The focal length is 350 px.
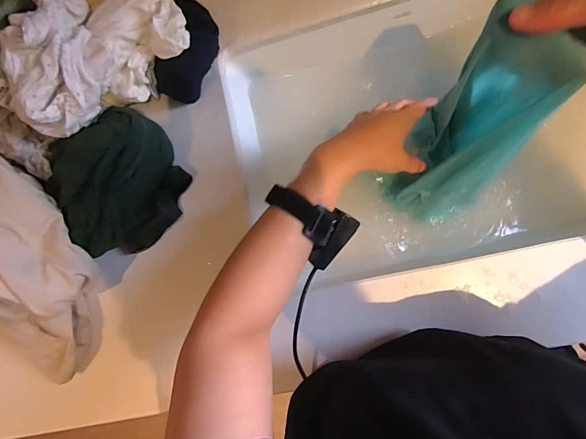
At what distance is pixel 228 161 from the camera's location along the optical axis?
0.480 metres

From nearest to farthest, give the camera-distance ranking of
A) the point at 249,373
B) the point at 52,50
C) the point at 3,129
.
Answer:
the point at 249,373
the point at 52,50
the point at 3,129

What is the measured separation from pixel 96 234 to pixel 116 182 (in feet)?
0.239

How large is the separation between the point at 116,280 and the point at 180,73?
0.287m

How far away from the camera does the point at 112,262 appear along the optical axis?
19.21 inches

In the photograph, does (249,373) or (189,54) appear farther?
(189,54)

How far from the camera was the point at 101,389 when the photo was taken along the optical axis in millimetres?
527

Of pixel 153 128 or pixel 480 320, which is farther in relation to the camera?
pixel 153 128

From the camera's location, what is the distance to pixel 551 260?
38.4 centimetres

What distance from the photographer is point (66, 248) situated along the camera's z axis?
1.462ft

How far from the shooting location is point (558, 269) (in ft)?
1.249

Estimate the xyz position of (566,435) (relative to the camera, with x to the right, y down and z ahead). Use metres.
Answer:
(0.166, 0.131, 0.203)

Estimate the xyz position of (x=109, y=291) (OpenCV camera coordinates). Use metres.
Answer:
(-0.247, 0.098, 0.501)

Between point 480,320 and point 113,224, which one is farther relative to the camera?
point 113,224

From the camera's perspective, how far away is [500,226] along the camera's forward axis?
477 millimetres

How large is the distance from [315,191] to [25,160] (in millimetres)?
359

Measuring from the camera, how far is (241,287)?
31.4 centimetres

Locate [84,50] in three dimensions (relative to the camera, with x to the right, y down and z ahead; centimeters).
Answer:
(-22.5, -18.5, 40.5)

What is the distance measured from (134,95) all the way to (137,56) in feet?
0.153

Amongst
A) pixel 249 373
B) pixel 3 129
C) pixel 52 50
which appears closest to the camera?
pixel 249 373

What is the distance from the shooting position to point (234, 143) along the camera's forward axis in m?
0.484

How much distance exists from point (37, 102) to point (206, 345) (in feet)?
1.017

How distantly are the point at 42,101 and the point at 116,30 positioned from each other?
0.365 ft
